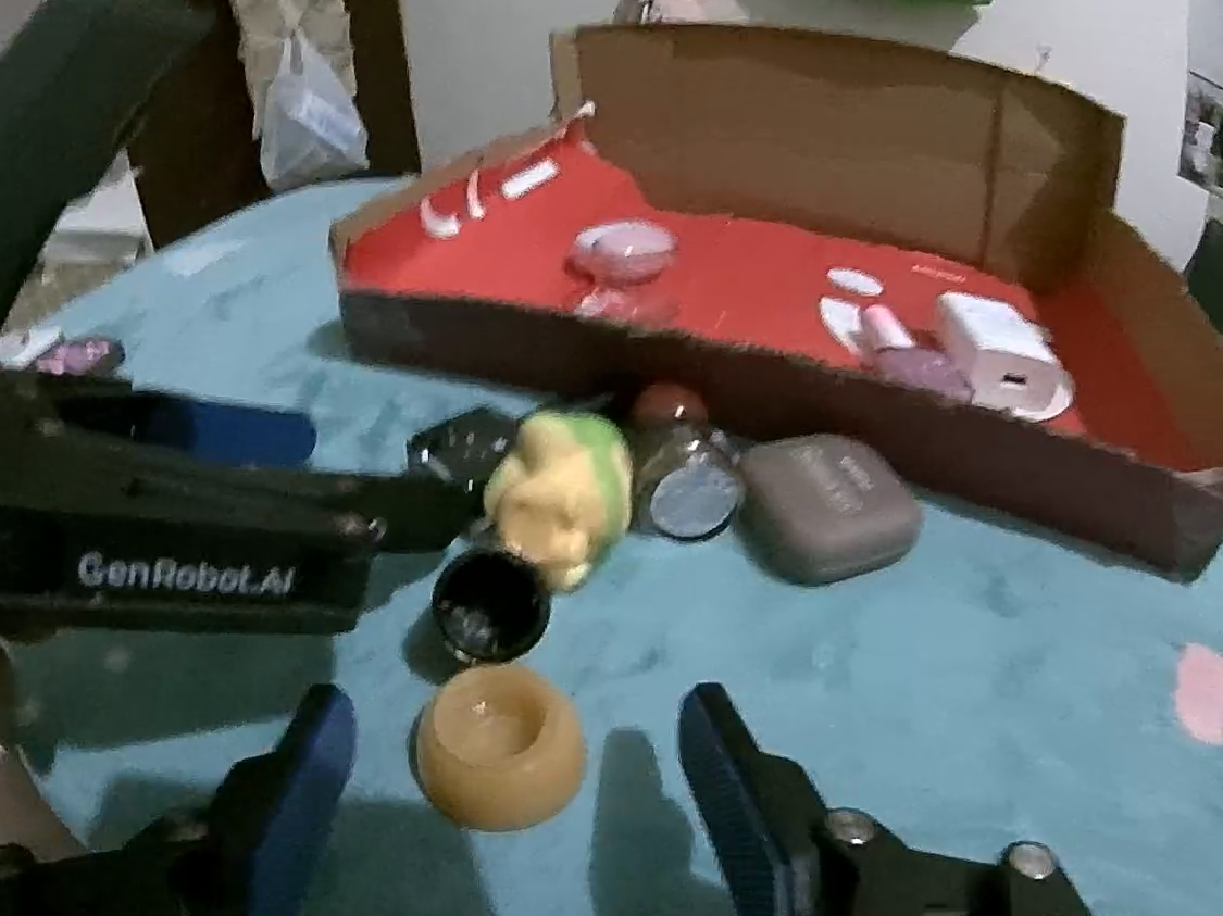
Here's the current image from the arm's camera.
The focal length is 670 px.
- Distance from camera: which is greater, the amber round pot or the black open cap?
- the black open cap
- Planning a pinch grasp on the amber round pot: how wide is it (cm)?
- approximately 3.6 centimetres
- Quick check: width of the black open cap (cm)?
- approximately 2.6 centimetres
